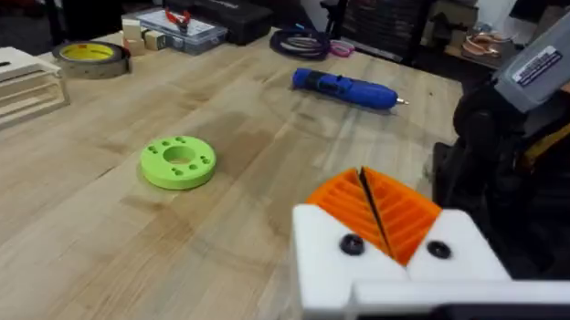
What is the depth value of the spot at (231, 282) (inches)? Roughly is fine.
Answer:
Approx. 12 in
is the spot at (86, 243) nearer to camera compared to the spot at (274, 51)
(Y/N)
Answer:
Y
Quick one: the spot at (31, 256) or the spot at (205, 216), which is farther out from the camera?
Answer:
The spot at (205, 216)
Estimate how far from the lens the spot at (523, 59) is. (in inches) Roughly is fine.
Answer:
Approx. 14 in
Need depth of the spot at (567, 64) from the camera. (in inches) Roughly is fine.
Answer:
Approx. 13 in
